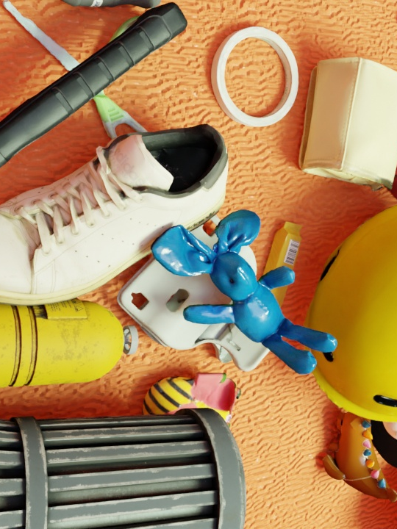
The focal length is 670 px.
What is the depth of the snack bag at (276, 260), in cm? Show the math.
Edge pixels: (299, 225), (278, 303)
True span ≈ 8.4 cm
Apparent span = √((299 − 278)² + (303 − 225)²) = 81 px
Distance = focal length × true span / apparent span = 670 × 8.4 / 81 = 69.5 cm
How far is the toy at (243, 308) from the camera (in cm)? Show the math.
Edge pixels: (221, 220), (312, 371)
True span ≈ 15.6 cm
Apparent span = √((312 − 221)² + (371 − 220)²) = 176 px
Distance = focal length × true span / apparent span = 670 × 15.6 / 176 = 59.4 cm
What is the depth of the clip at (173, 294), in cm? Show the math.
Edge pixels: (145, 263), (251, 370)
True span ≈ 14.4 cm
Apparent span = √((251 − 145)² + (370 − 263)²) = 151 px
Distance = focal length × true span / apparent span = 670 × 14.4 / 151 = 63.9 cm
